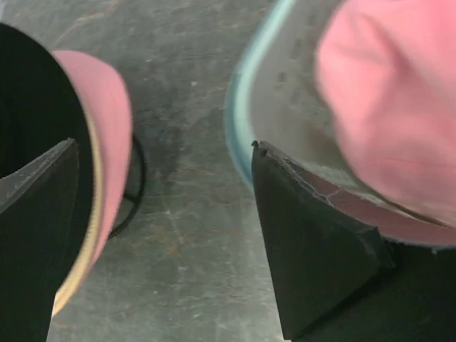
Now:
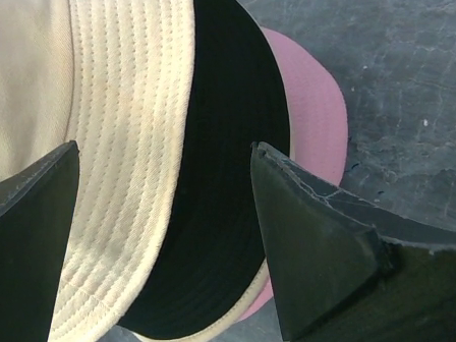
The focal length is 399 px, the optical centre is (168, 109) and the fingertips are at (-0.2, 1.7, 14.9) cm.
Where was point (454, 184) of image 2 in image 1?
[220, 116]
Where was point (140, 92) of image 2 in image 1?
out of view
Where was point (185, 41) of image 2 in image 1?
out of view
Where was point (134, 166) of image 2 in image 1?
out of view
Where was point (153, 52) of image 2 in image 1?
out of view
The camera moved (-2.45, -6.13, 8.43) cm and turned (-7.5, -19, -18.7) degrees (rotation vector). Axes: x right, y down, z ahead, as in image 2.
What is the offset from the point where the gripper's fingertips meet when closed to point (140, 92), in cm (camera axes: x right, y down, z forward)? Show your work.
In image 1: out of view, so can't triangulate
Estimated depth ≈ 18.4 cm
Right of the camera = (x − centre x) × depth / focal length = (140 − 168) × 18.4 / 399 = -1.3 cm
Down from the camera = (y − centre y) × depth / focal length = (92 − 109) × 18.4 / 399 = -0.8 cm
Offset = (right, down, depth) − fingertips = (-1.3, -0.8, 18.4) − (-0.2, 1.7, 14.9) = (-1.1, -2.5, 3.5) cm
If I closed now, would that point be between the fingertips? no
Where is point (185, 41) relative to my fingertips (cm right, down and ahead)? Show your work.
In image 1: out of view, so can't triangulate
Estimated depth ≈ 17.7 cm
Right of the camera = (x − centre x) × depth / focal length = (185 − 168) × 17.7 / 399 = 0.8 cm
Down from the camera = (y − centre y) × depth / focal length = (41 − 109) × 17.7 / 399 = -3.0 cm
Offset = (right, down, depth) − fingertips = (0.8, -3.0, 17.7) − (-0.2, 1.7, 14.9) = (1.0, -4.7, 2.8) cm
If I closed now, would that point be between the fingertips? no
